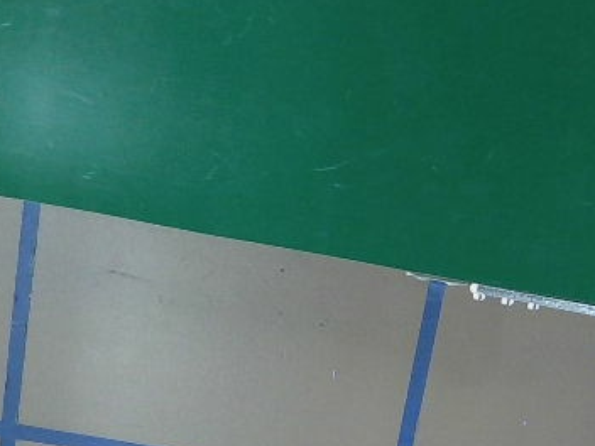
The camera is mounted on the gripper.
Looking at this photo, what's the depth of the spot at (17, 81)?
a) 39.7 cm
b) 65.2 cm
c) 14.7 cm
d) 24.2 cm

a

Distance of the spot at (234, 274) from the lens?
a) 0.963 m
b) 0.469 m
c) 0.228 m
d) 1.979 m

b

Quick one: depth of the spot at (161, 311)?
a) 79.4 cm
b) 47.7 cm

b

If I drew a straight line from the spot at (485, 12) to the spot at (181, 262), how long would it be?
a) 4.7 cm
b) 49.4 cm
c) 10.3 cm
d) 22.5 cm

d

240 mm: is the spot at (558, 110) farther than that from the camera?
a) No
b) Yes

b

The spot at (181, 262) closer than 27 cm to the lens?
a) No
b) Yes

a

